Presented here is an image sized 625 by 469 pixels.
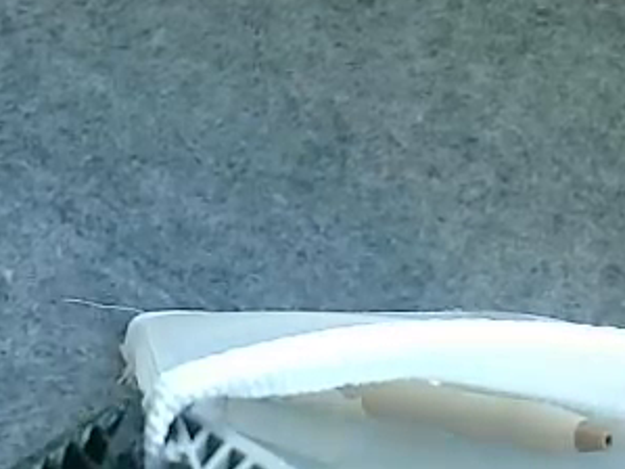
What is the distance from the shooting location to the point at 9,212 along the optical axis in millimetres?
318

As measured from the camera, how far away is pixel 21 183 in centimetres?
32.3

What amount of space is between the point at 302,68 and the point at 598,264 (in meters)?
0.129

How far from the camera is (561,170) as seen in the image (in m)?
0.369

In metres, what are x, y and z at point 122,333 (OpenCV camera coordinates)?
(-0.063, 0.033, 0.309)

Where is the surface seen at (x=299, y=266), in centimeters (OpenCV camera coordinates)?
(-0.4, 1.1, 33.3)

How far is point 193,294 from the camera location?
320 millimetres

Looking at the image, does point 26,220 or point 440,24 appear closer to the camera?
point 26,220

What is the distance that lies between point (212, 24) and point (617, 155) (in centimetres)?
15.9

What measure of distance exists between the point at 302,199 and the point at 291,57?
5.9cm

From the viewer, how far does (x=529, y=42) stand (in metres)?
0.389

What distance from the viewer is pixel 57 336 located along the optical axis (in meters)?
0.304

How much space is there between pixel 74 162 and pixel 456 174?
14.0cm

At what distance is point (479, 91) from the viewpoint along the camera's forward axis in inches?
14.80

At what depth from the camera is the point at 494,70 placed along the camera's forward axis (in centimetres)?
38.1

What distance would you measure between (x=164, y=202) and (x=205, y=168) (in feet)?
0.067

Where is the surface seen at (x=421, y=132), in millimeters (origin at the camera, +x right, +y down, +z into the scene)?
(40, -37, 364)

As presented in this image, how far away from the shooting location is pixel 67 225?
0.320m

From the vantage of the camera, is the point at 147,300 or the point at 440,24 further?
the point at 440,24

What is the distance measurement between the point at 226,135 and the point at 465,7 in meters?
0.112

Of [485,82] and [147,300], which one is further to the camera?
[485,82]
